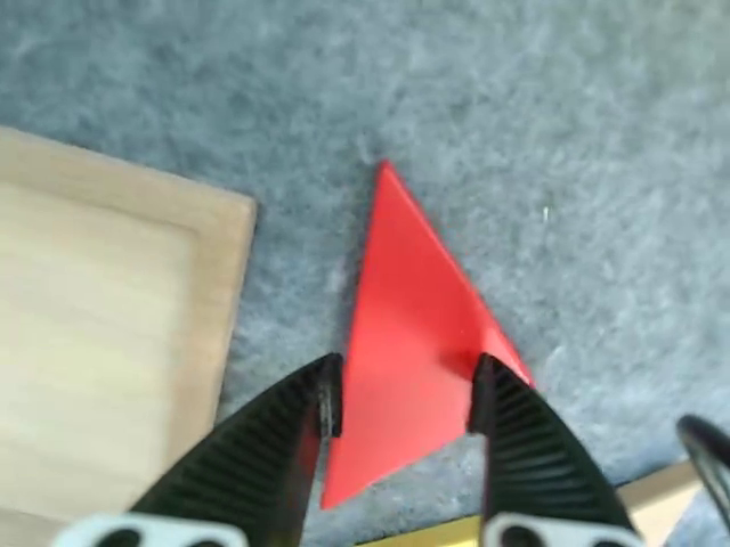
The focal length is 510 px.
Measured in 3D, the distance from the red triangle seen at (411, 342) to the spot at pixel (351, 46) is 2.7 inches.
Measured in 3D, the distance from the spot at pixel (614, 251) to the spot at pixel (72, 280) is 5.3 inches.
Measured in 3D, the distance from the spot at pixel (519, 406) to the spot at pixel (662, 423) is 2.5 inches.
